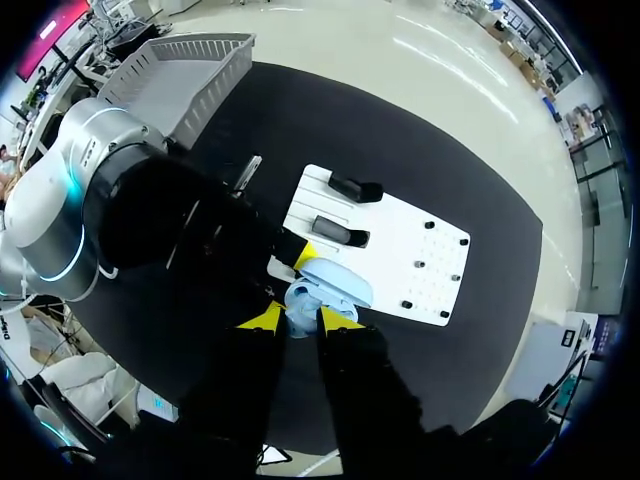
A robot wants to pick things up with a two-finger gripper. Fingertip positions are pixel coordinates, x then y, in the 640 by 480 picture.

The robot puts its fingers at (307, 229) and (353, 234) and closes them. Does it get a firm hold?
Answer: No

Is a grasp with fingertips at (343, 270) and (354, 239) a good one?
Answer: No

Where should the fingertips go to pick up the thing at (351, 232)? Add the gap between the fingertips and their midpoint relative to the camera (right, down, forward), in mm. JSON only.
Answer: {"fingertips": [[331, 249], [342, 218]], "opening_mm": 41, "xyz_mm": [36, 0, 262]}

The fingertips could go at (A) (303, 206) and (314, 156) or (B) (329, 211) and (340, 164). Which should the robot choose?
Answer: B

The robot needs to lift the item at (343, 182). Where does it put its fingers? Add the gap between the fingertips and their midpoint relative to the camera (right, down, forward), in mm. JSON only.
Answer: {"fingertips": [[347, 209], [354, 177]], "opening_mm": 46, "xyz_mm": [56, -53, 270]}

